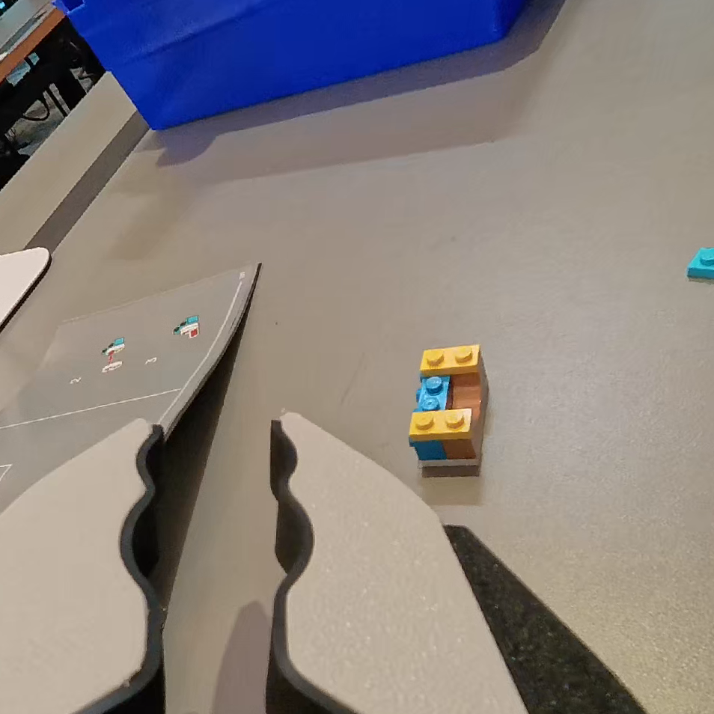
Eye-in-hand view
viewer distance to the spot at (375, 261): 26.7 cm
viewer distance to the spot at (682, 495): 16.0 cm
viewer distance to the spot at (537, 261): 23.5 cm
